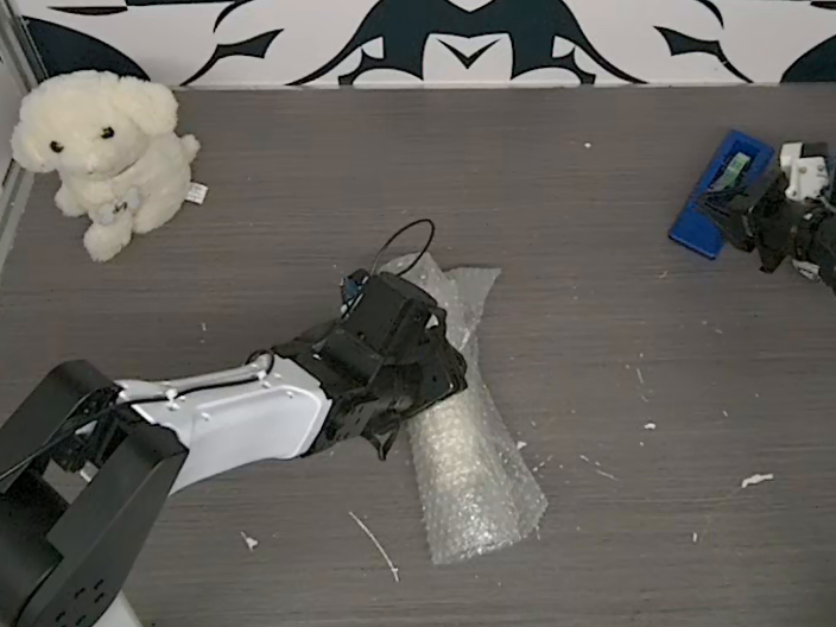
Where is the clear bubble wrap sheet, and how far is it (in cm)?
(480, 495), 82.9 cm
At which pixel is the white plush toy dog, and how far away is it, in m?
(113, 149), 0.946 m
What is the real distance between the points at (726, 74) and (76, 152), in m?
0.858
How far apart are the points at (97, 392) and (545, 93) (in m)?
0.848
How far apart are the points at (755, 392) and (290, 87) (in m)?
0.717
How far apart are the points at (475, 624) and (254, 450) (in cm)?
34.9
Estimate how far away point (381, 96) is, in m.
1.260
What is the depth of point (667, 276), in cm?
104.5
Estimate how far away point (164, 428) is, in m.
0.505
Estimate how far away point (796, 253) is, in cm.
90.1
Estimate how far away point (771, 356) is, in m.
0.951
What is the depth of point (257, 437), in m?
0.586
